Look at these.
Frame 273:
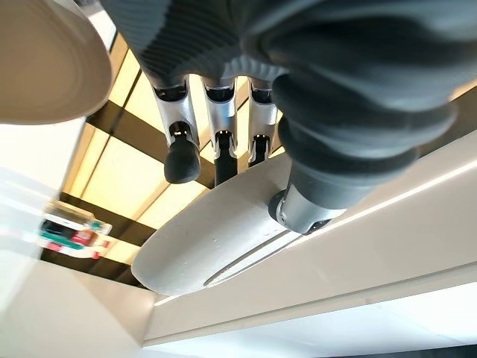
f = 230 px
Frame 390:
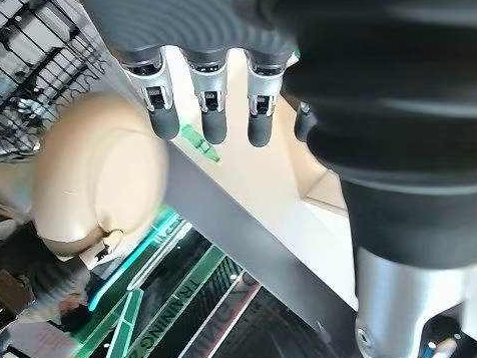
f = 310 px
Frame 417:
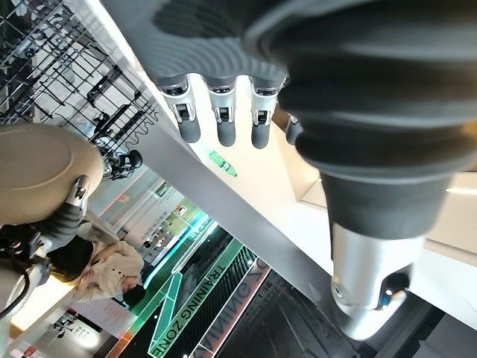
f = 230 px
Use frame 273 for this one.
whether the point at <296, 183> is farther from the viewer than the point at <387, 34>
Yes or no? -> yes
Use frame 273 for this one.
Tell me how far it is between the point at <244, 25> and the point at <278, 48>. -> Straight line: 11 mm.
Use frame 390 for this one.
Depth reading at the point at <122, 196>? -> Roughly 327 mm from the viewpoint.
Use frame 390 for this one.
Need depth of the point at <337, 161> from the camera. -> The point at <337, 161> sits about 73 mm away.
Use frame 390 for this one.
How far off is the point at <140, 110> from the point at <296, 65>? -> Approximately 293 mm.
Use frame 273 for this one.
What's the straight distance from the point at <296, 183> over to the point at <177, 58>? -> The distance is about 63 mm.
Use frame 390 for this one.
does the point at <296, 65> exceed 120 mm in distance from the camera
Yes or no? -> no
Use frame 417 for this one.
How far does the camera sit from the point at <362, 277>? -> That's 109 mm.
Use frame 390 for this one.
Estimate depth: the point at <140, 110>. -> 335 mm or so.
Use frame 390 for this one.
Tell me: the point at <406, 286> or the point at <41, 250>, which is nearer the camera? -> The point at <406, 286> is the nearer one.
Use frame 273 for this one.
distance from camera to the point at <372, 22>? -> I'd say 45 mm.
